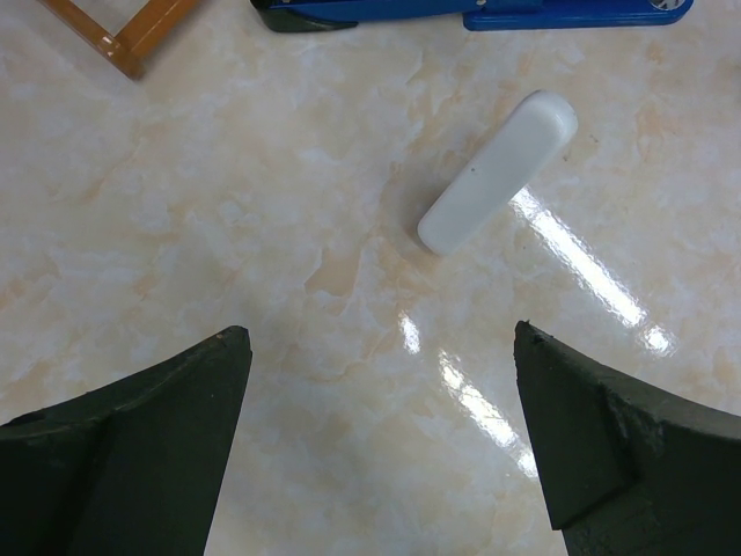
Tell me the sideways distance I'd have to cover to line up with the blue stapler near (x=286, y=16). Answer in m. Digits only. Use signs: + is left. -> 0.060
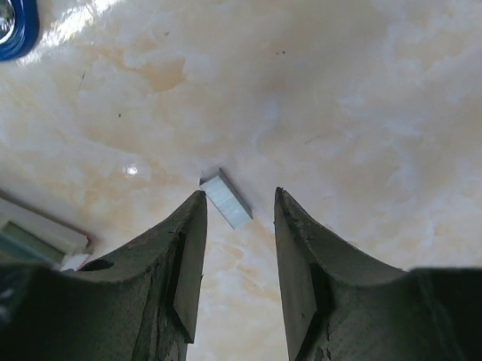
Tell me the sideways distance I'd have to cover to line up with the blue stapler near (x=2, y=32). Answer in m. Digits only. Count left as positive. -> 0.097
